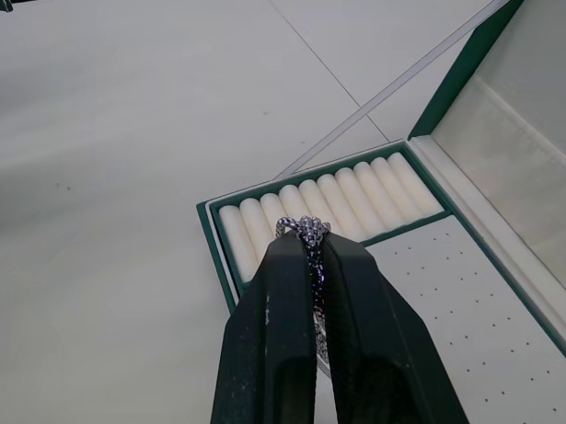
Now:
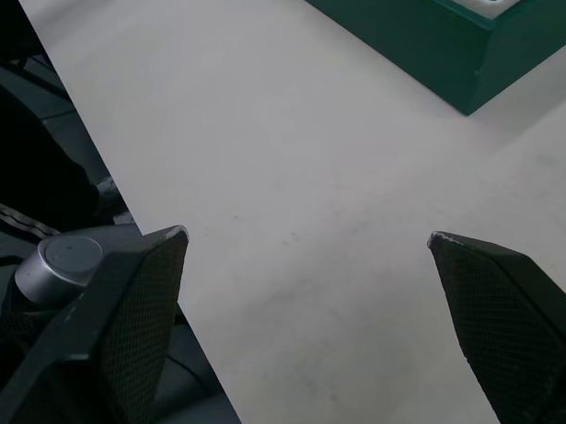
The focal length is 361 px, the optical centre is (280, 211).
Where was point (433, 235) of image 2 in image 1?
on the gripper
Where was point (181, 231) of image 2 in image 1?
on the gripper
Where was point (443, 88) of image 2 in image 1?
out of view
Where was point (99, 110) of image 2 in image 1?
out of view
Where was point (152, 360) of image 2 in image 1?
on the gripper
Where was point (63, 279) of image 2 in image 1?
out of view
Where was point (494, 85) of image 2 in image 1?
out of view
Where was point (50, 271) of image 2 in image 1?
out of view
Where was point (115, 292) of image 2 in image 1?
on the gripper
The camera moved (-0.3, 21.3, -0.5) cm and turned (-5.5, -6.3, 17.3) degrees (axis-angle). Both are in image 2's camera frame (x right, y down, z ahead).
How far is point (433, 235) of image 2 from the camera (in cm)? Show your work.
In image 1: it moves with the camera, so can't triangulate
Estimated depth ≈ 10.2 cm
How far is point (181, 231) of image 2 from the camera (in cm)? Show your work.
In image 1: it moves with the camera, so can't triangulate
Estimated depth ≈ 10.0 cm
